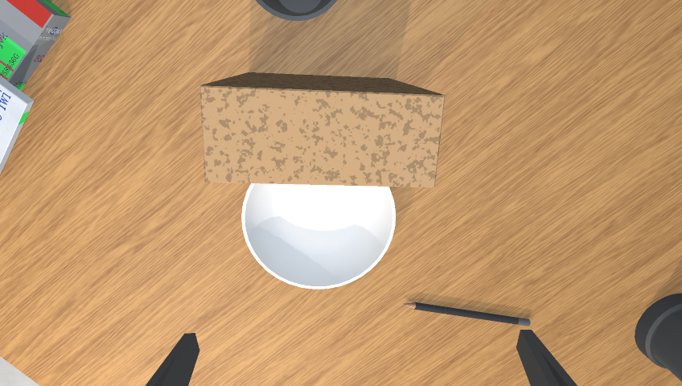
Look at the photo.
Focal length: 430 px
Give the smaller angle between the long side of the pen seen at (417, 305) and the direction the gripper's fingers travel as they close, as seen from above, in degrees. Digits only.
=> 13
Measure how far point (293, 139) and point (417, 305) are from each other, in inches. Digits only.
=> 11.8
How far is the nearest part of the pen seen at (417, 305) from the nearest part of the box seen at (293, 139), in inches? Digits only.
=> 7.3
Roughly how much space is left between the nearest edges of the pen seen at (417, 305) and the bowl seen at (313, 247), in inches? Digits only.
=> 2.9
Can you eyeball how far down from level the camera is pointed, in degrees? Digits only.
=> 72
